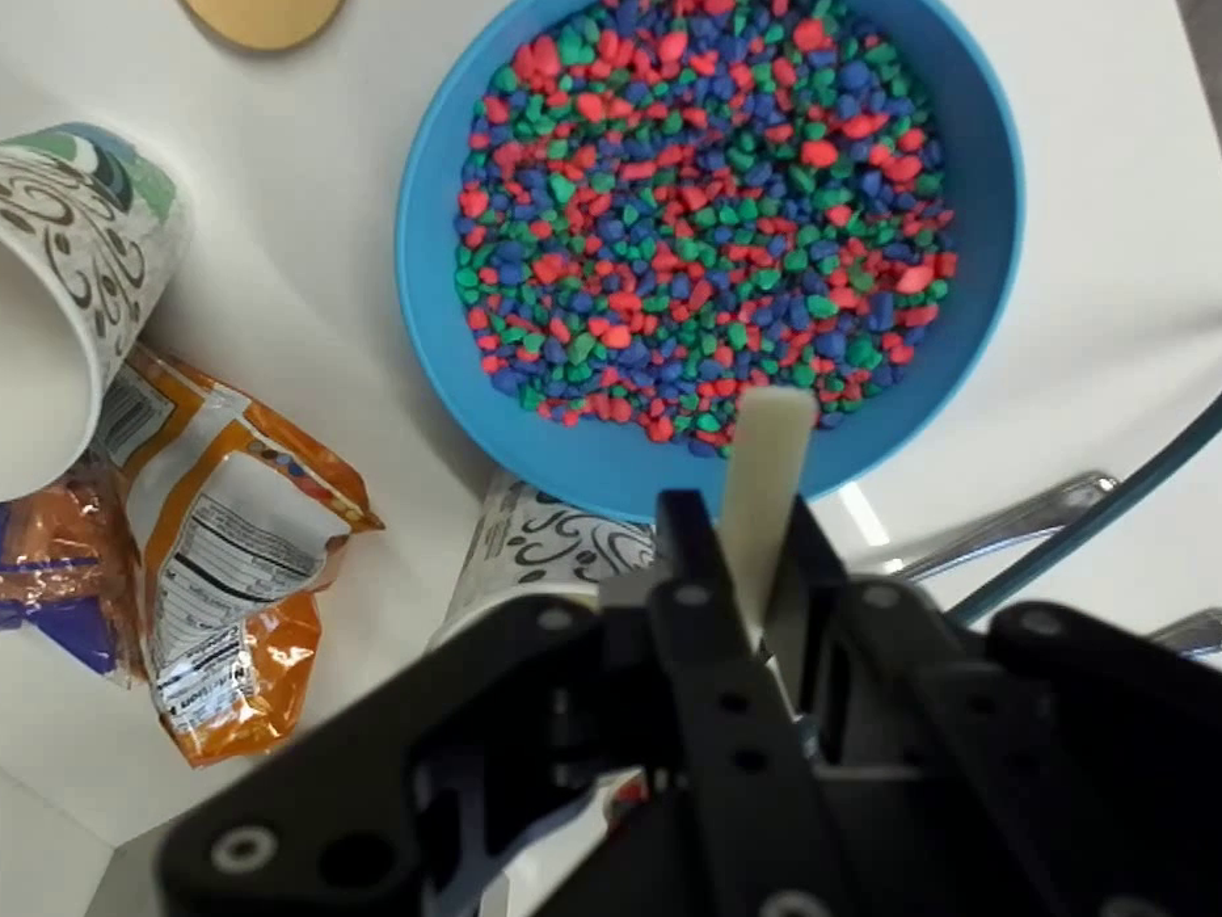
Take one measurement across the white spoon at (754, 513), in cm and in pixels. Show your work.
True size ~ 1.1 cm
Edge pixels: (723, 505), (788, 522)
Size in the image = sqrt((788 - 723)**2 + (522 - 505)**2) = 67 px
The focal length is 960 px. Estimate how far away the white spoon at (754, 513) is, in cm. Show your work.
Distance from the camera = focal length * true size / size in the image = 960 * 1.1 / 67 = 15.8 cm
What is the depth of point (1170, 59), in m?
0.303
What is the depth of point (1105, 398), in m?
0.365
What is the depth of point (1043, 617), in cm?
12.0
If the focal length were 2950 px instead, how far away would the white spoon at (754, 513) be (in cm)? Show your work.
Distance from the camera = focal length * true size / size in the image = 2950 * 1.1 / 67 = 48.4 cm
